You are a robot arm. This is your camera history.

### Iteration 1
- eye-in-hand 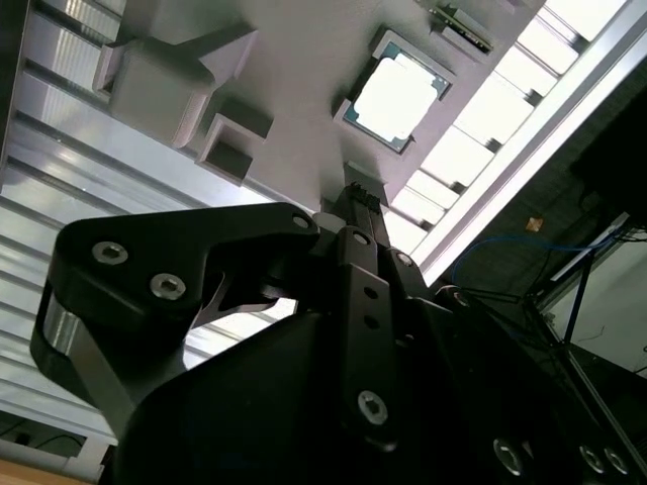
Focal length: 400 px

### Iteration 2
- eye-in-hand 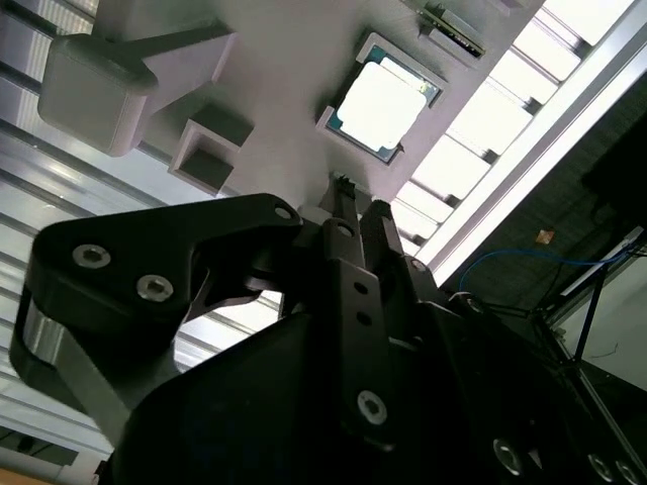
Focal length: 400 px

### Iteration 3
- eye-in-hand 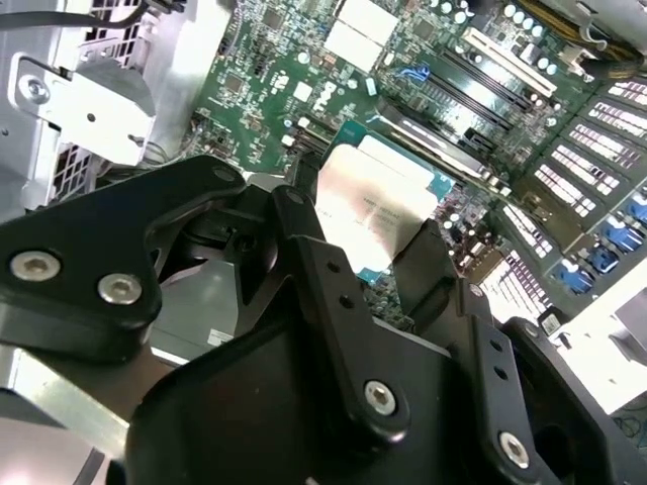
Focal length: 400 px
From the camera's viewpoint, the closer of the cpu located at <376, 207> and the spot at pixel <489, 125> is the cpu located at <376, 207>.
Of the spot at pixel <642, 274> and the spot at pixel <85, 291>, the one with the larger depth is the spot at pixel <642, 274>.
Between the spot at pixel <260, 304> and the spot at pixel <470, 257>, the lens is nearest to the spot at pixel <260, 304>.
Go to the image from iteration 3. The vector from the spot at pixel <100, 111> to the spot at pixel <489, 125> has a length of 312 mm.
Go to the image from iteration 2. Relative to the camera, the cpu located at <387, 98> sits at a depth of 238 mm.
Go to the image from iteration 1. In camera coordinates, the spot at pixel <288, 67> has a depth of 260 mm.
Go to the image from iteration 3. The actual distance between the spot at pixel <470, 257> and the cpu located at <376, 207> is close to 291 mm.
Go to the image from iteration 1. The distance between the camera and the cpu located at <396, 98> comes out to 256 mm.
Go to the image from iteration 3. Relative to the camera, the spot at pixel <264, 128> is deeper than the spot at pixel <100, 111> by 91 mm.
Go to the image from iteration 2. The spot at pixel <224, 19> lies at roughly 232 mm from the camera.
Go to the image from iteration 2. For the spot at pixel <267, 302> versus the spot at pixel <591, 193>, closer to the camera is the spot at pixel <267, 302>.
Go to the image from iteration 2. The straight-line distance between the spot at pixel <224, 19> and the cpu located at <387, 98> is 106 mm.
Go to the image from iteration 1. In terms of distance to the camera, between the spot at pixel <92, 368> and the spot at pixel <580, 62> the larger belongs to the spot at pixel <580, 62>.
